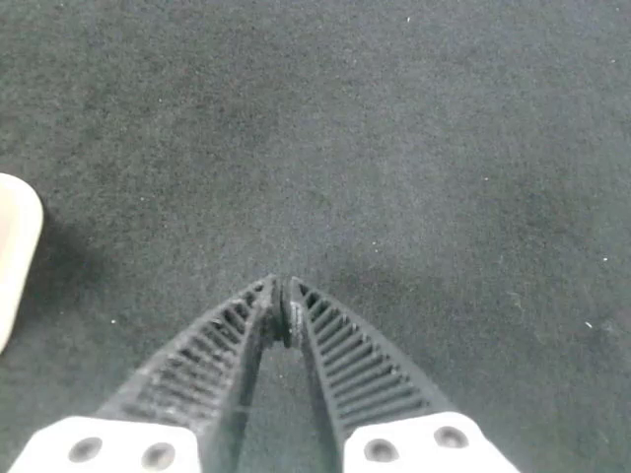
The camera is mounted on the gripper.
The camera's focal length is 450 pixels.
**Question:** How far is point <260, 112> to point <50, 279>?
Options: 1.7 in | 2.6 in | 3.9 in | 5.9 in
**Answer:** 3.9 in

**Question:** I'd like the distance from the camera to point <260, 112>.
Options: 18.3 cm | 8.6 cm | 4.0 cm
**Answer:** 18.3 cm

